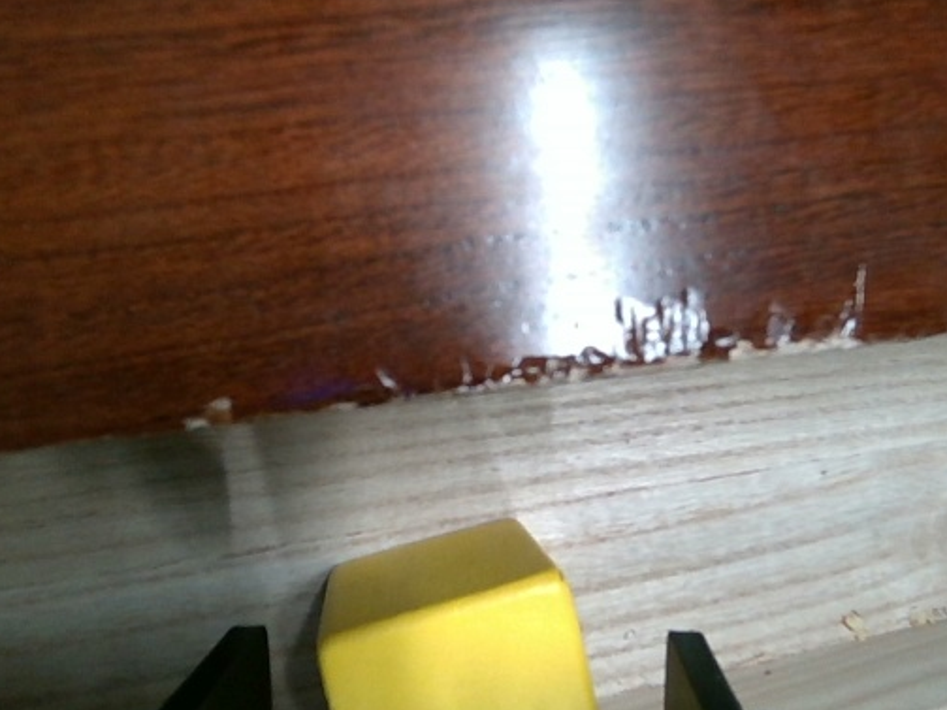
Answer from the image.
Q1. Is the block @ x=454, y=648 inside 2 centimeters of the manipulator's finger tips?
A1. No

